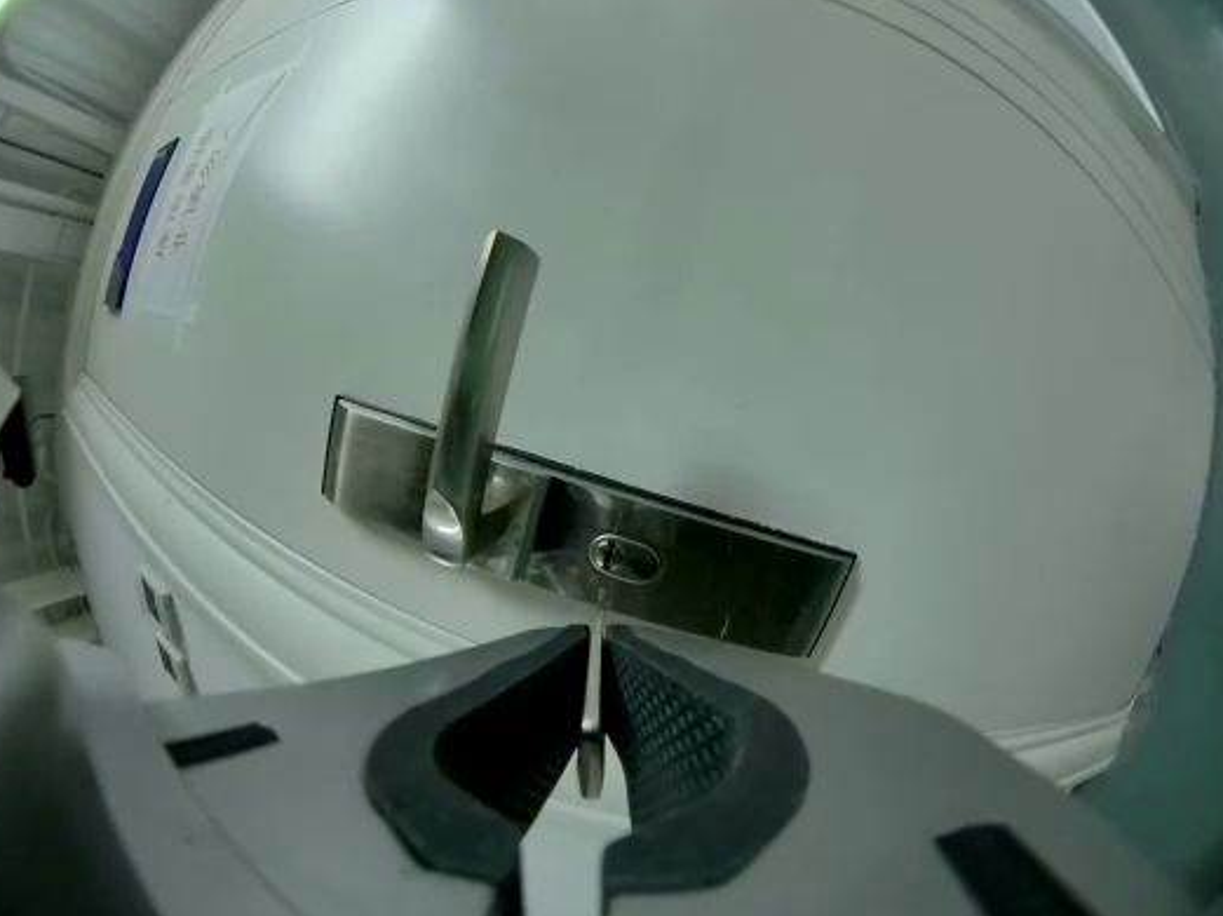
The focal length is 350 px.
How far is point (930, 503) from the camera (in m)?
0.163
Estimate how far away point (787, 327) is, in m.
0.166
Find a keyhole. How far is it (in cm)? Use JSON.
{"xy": [625, 562], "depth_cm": 17.6}
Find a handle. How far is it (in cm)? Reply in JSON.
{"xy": [482, 388], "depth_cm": 11.9}
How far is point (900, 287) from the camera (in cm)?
15.5
